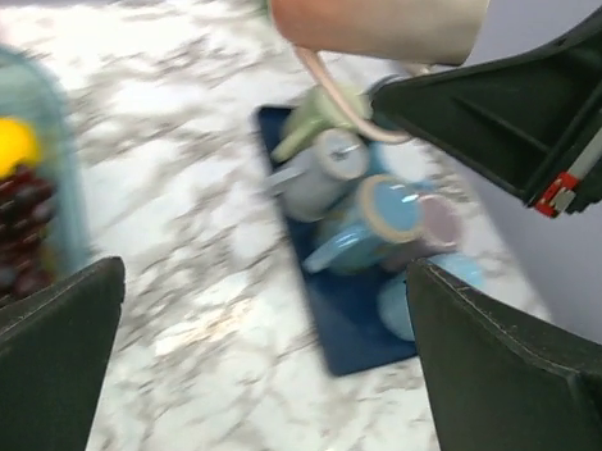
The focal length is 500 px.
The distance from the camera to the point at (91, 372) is 5.0in.
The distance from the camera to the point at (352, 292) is 24.6in.
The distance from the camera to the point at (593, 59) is 8.1in.
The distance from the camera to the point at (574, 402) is 2.6in.
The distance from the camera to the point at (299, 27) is 8.6in.
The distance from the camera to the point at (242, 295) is 22.1in.
